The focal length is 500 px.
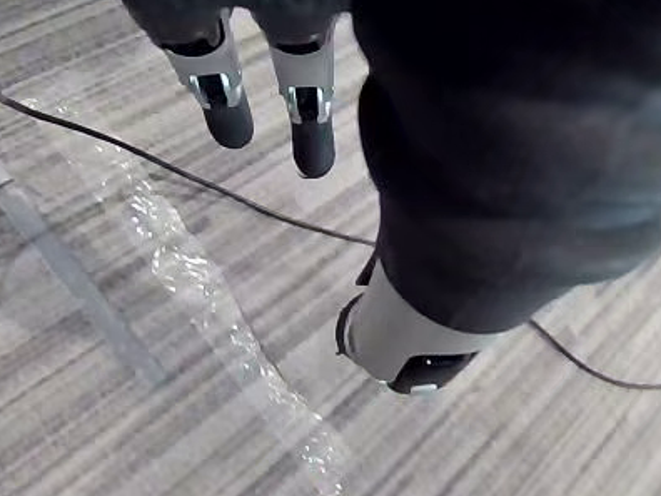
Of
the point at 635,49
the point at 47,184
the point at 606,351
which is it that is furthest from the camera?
the point at 606,351

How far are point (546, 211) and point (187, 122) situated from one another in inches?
23.79

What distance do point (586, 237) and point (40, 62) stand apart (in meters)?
0.658

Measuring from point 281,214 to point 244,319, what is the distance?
135mm

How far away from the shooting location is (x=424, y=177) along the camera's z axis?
0.069 metres

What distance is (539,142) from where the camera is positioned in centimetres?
5.7

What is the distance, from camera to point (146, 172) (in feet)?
1.952

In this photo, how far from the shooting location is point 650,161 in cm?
5.8

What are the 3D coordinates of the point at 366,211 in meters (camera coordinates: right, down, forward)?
(0.048, -0.048, 0.661)

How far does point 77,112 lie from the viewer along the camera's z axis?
22.90 inches

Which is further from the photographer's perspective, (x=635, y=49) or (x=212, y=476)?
(x=212, y=476)

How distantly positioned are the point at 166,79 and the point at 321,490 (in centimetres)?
52.1

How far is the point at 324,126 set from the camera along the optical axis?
0.203 metres

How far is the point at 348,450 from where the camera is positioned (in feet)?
2.022

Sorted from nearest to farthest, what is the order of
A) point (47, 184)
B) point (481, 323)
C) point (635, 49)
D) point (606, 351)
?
1. point (635, 49)
2. point (481, 323)
3. point (47, 184)
4. point (606, 351)

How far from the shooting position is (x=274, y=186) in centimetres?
63.8

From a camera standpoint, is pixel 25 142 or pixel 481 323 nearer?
pixel 481 323

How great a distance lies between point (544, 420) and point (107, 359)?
580 millimetres

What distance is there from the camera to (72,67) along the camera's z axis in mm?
591

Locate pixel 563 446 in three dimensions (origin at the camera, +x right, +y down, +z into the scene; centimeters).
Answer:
(34.0, 29.0, 71.2)

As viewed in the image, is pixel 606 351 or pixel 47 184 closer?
pixel 47 184

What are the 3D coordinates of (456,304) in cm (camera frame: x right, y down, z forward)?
(2.1, 1.0, 8.4)
